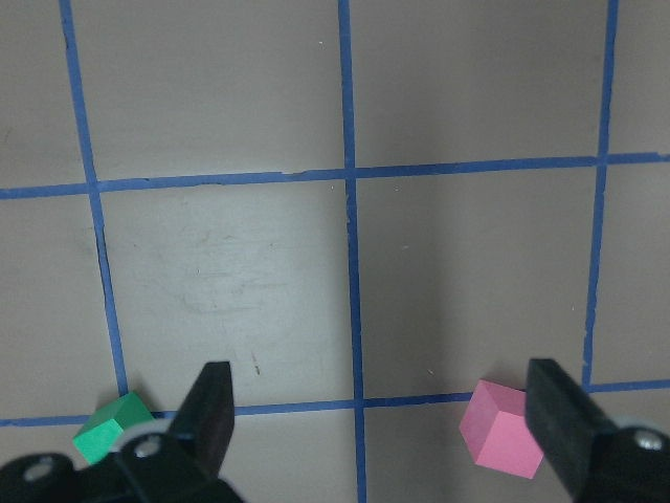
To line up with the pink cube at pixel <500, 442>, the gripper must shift right.
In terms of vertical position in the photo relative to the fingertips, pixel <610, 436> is further down.
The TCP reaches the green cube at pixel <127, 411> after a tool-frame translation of 0.229 metres left, 0.181 metres down and 0.282 metres forward.
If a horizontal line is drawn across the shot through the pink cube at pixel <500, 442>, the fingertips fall above it.
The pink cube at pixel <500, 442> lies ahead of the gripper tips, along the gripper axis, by 0.267 metres.
